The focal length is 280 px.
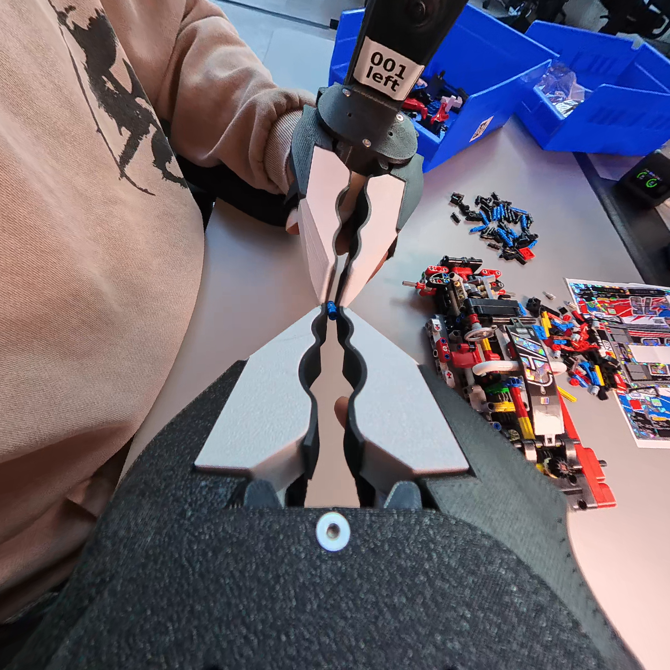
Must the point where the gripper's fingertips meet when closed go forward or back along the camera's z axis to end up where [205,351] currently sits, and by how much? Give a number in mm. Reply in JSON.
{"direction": "forward", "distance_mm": 92}

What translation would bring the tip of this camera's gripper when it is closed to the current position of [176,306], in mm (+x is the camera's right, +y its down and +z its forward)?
(-135, -10, 86)

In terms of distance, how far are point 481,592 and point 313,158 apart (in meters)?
0.197

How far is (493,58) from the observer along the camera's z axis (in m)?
0.483

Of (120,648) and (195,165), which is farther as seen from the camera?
(195,165)

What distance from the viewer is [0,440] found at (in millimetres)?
134

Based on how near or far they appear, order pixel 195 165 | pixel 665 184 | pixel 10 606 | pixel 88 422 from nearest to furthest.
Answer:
pixel 88 422, pixel 10 606, pixel 195 165, pixel 665 184

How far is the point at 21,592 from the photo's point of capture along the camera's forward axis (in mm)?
191

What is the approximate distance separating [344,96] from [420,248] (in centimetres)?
19.3

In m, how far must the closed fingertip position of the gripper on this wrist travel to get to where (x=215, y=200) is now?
0.267

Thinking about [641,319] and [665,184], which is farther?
[665,184]

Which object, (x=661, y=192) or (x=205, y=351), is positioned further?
(x=661, y=192)

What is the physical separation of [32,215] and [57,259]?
23 millimetres

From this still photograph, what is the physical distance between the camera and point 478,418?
7.6cm

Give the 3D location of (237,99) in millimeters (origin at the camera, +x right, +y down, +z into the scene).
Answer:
(-95, -229, 273)

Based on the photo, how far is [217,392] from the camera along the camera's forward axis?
8.3 centimetres

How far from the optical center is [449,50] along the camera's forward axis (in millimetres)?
513

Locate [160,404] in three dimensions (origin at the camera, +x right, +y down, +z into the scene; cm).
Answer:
(-13.7, 5.5, 22.0)

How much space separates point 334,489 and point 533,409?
15.7cm

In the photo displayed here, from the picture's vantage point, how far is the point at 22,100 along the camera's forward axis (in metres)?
0.151

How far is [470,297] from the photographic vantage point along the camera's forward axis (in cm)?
26.0

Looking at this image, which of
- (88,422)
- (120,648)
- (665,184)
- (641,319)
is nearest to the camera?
(120,648)

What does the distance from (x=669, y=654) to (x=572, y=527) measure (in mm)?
91

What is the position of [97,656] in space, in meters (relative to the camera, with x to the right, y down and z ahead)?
(-0.031, 0.042, 0.037)

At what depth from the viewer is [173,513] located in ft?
0.182

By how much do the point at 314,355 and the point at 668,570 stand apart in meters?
0.359

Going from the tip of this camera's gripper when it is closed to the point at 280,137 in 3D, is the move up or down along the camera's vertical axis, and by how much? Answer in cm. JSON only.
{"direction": "up", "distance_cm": 16.8}
